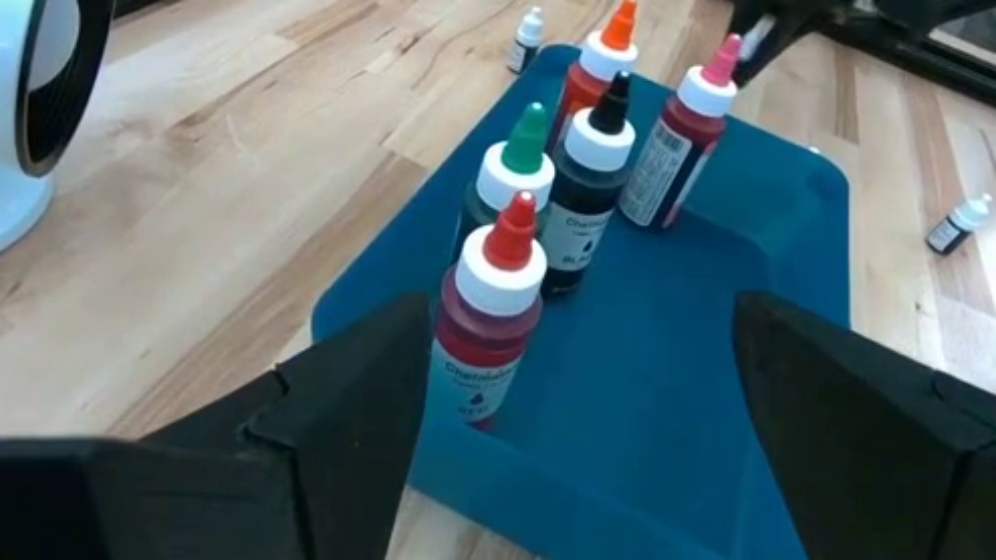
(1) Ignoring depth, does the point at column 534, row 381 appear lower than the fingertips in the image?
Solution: Yes
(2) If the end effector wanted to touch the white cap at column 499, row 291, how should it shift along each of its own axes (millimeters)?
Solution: Left 19 mm / down 35 mm / forward 78 mm
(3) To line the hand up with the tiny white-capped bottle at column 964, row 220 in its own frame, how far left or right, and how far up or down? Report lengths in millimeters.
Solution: Right 287 mm / down 104 mm
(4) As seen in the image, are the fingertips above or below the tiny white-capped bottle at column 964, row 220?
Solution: Below
